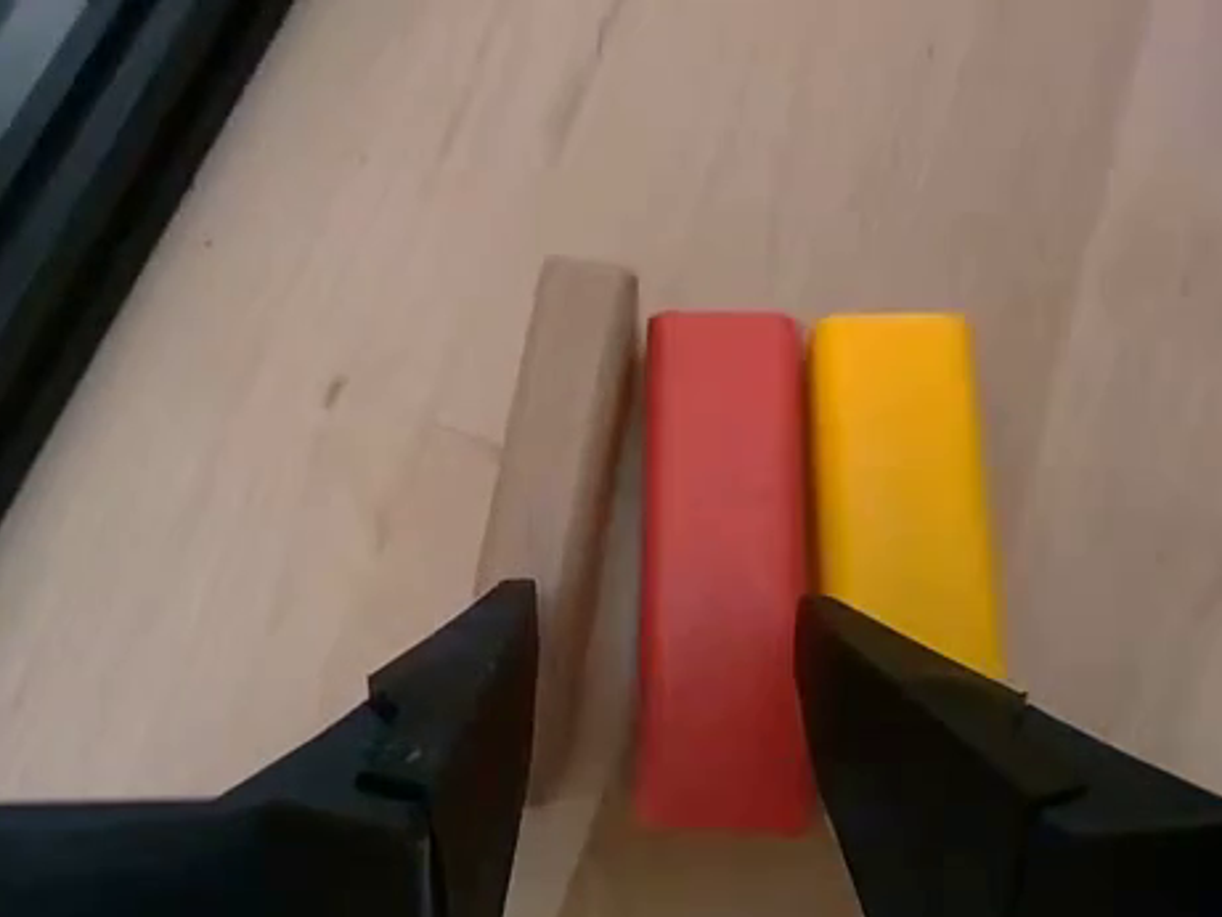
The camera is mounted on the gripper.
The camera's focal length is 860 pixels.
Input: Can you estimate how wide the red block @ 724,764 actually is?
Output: 0.022 metres
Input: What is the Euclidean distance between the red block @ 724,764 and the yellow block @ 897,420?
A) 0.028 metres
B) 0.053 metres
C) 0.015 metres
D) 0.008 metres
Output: B)
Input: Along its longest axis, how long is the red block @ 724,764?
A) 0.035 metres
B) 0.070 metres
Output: B)
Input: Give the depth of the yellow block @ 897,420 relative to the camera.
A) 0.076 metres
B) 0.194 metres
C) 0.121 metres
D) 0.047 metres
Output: C)
